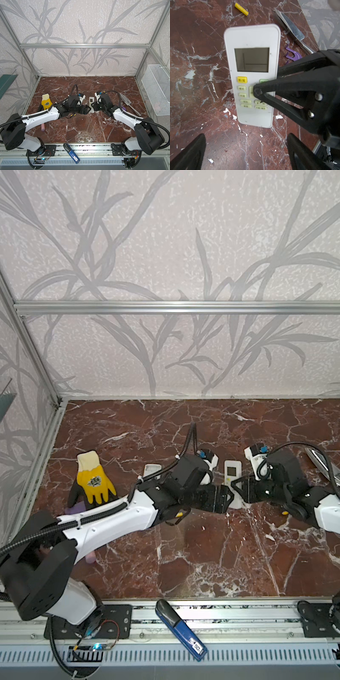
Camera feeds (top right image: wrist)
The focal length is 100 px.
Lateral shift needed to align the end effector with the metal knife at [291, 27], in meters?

Right: 0.173 meters.

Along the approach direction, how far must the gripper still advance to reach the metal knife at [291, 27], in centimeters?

~33.7 centimeters.

